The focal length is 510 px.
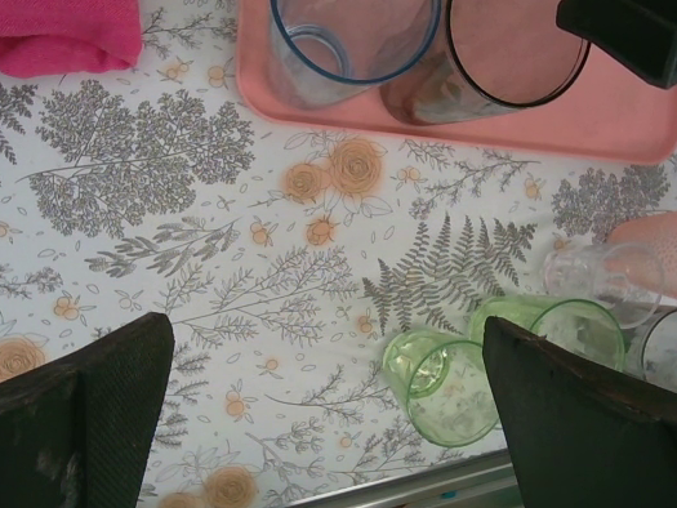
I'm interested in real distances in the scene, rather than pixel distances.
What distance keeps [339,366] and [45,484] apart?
1.063 feet

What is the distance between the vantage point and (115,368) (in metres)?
0.108

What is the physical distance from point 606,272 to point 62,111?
431mm

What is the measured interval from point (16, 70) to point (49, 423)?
0.312 meters

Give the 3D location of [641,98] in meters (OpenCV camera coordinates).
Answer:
(0.261, -0.134, 0.442)

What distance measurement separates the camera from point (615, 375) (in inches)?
3.83

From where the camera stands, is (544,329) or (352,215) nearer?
(544,329)

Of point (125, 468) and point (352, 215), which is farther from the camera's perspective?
point (352, 215)

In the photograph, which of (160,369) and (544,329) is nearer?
(160,369)

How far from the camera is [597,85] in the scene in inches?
16.96

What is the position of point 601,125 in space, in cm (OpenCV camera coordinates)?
(22.3, -10.9, 43.5)

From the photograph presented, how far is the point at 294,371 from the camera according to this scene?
1.277ft

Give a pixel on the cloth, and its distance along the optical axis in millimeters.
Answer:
(17, 9), 291 millimeters

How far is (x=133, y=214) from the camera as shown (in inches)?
13.87

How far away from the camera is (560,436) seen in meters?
0.100

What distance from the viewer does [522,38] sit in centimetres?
29.0

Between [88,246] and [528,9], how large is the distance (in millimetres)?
314

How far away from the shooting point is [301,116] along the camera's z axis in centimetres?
37.1
